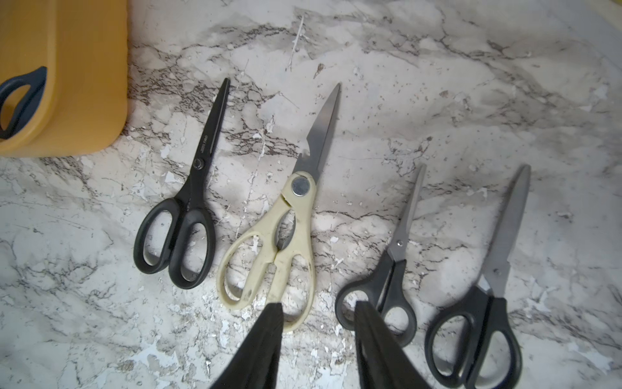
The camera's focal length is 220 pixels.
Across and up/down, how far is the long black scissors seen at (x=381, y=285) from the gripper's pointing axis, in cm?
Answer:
You'd move 5.3 cm to the right and 5.0 cm down.
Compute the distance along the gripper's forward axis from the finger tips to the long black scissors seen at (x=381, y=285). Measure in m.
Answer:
Roughly 0.061 m.
